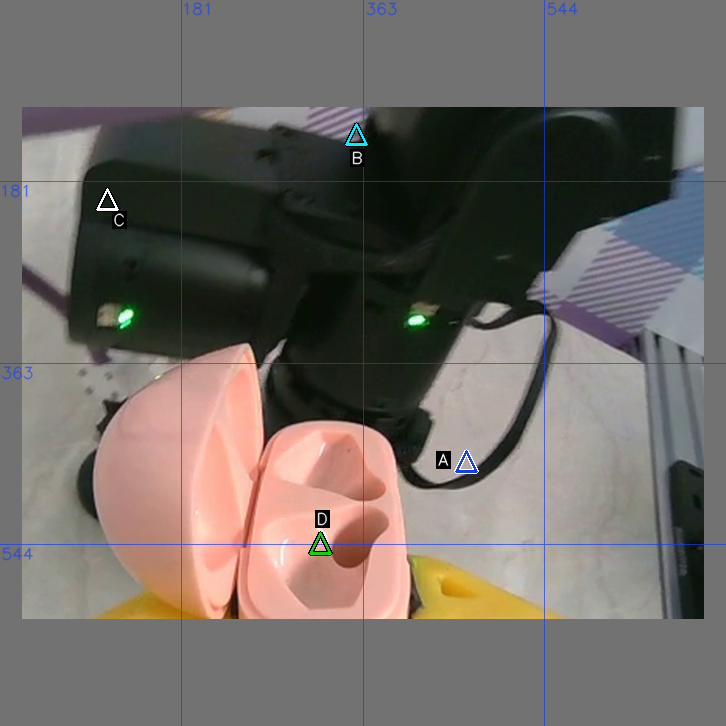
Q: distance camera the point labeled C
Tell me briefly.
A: About 15.1 centimetres.
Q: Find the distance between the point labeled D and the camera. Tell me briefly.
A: Roughly 7.8 centimetres from the viewpoint.
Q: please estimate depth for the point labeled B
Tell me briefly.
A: Around 68.0 centimetres.
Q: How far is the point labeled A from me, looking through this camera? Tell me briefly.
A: Roughly 43.9 centimetres.
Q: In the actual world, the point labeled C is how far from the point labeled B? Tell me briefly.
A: 57.3 centimetres
